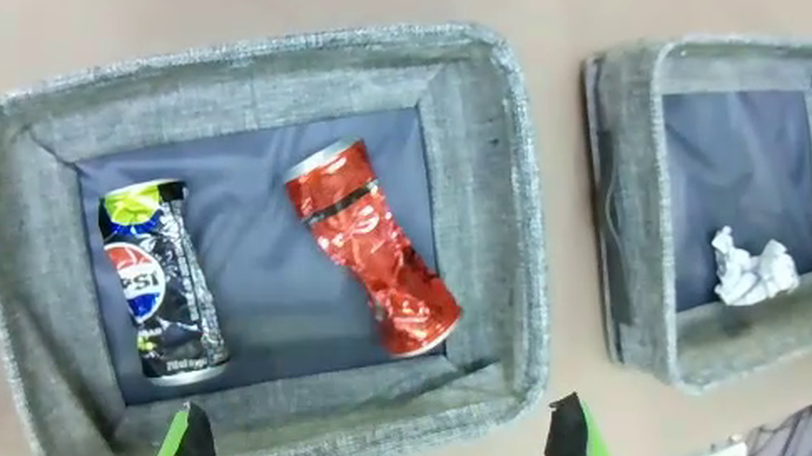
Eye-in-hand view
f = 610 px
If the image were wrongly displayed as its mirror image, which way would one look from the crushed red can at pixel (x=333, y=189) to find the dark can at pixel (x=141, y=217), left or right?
right
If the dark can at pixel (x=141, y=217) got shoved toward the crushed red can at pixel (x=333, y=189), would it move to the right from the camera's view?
yes
